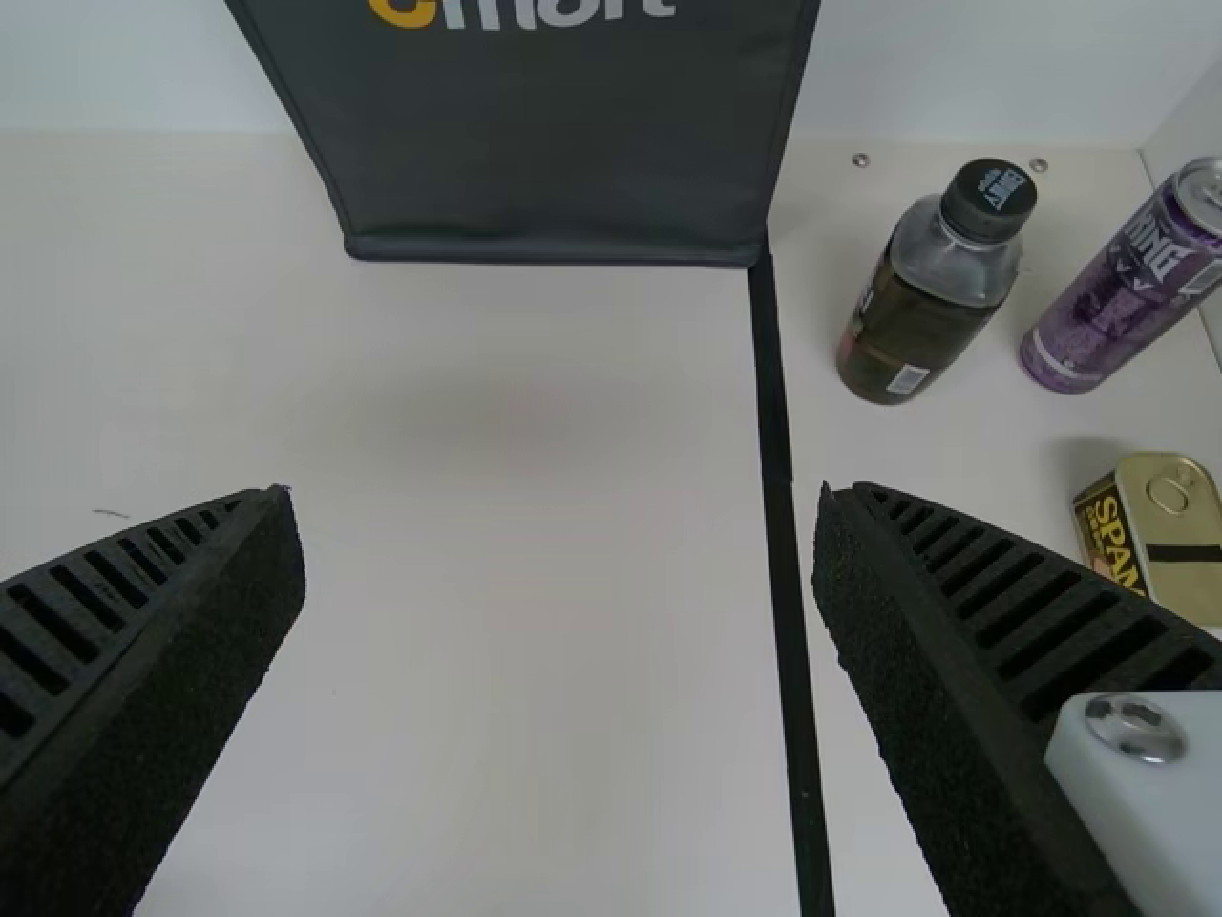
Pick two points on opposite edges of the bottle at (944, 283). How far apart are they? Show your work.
True span ≈ 6.5 cm
Endpoints: (882, 253), (995, 309)
Span in the image = √((995 - 882)² + (309 - 253)²) = 126 px
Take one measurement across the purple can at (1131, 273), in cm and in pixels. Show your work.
True span ≈ 5.7 cm
Endpoints: (1105, 247), (1178, 320)
Span in the image = √((1178 - 1105)² + (320 - 247)²) = 103 px
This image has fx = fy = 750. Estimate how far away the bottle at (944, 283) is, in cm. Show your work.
Distance = focal length × true span / span in the image = 750 × 6.5 / 126 = 38.7 cm
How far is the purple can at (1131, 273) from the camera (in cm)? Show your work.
Distance = focal length × true span / span in the image = 750 × 5.7 / 103 = 41.5 cm
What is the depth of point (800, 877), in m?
0.380
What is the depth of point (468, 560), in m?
0.448
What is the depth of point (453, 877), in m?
0.378
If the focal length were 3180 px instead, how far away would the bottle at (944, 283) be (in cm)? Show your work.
Distance = focal length × true span / span in the image = 3180 × 6.5 / 126 = 164.0 cm
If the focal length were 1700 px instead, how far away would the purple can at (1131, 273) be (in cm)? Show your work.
Distance = focal length × true span / span in the image = 1700 × 5.7 / 103 = 94.1 cm
